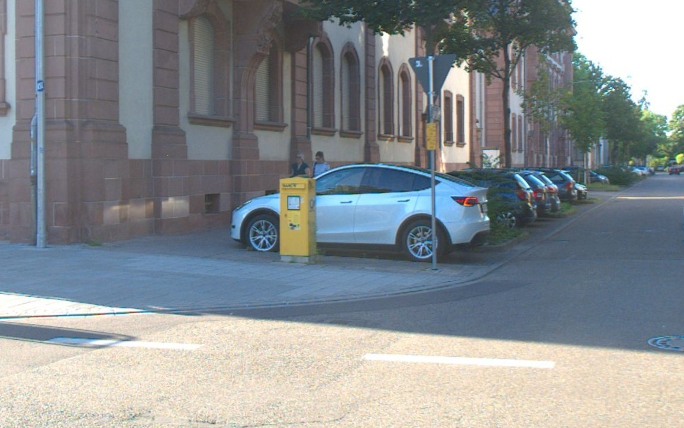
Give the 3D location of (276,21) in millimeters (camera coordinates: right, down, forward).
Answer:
(-1616, -4513, 23287)

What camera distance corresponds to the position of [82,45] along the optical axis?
16864 millimetres

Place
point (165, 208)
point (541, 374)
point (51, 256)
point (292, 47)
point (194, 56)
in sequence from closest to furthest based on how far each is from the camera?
point (541, 374) < point (51, 256) < point (165, 208) < point (194, 56) < point (292, 47)

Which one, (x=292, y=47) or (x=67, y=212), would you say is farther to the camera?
(x=292, y=47)

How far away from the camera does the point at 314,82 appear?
28340mm

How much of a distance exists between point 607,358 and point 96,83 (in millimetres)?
11907

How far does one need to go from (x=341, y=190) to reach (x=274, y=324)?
7.39m

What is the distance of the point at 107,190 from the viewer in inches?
679

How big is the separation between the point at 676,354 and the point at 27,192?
12.4 metres

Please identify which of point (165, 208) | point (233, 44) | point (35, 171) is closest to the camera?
point (35, 171)

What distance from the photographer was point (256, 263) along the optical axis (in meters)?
14.9

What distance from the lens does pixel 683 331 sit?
8.83 m

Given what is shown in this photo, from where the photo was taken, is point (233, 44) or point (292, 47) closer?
point (233, 44)

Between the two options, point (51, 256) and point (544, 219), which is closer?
point (51, 256)

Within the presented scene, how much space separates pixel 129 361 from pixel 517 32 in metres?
26.3

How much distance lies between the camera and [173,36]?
1991cm

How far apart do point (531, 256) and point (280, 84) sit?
10.8 meters

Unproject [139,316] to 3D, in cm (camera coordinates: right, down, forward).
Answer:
(-212, 102, 999)

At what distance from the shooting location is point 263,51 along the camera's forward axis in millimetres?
23264

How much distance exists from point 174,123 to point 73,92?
11.3 feet

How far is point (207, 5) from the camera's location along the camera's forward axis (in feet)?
70.5

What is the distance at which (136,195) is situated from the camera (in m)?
18.7

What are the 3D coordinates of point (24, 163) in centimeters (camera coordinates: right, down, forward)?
(-570, -85, 1693)
